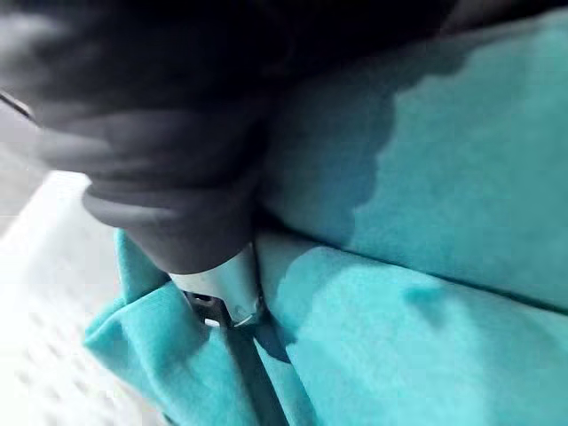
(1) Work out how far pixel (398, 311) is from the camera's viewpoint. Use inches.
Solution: Somewhere near 2.4 inches.
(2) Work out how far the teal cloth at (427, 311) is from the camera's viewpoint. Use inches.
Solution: Somewhere near 2.3 inches.
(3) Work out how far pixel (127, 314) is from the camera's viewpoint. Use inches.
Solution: Somewhere near 3.5 inches.
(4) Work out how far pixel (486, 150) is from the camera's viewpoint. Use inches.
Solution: Somewhere near 1.8 inches.
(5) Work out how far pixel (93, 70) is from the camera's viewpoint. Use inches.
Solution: Somewhere near 1.5 inches.
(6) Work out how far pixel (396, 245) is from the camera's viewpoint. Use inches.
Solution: Somewhere near 2.4 inches.
